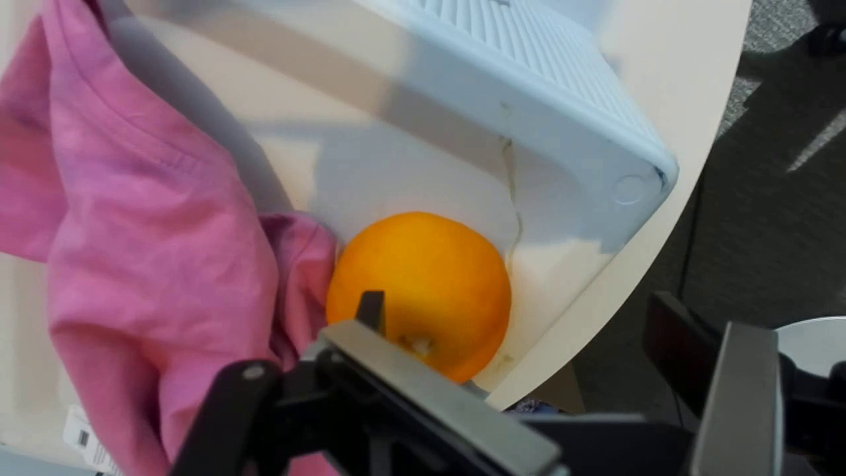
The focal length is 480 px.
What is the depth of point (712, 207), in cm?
123.8
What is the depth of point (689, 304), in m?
1.430
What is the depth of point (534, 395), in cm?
125.6
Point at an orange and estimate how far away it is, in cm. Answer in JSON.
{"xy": [423, 285], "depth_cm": 19.0}
